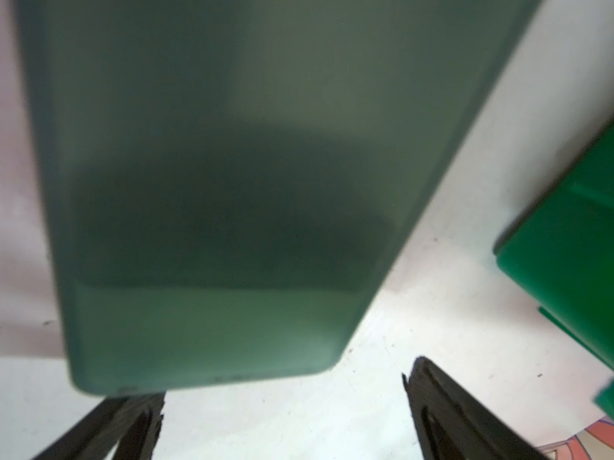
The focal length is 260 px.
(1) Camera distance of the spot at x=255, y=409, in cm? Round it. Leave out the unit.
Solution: 13
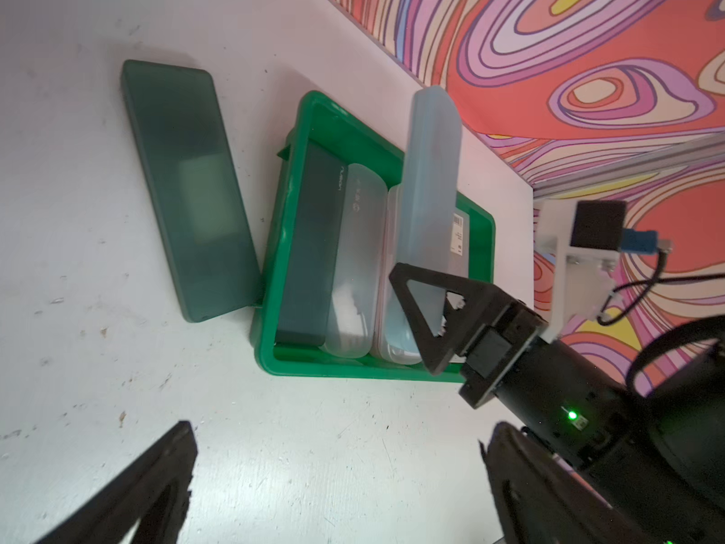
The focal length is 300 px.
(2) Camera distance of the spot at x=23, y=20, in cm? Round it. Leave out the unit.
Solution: 19
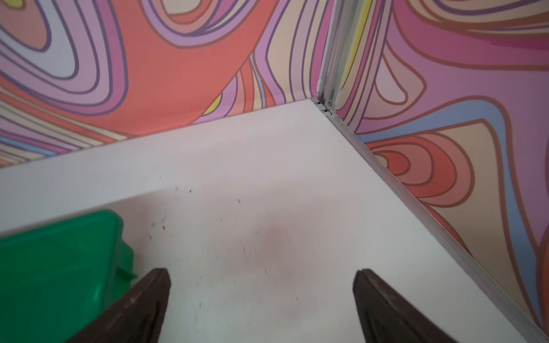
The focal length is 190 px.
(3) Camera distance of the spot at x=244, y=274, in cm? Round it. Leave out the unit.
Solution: 20
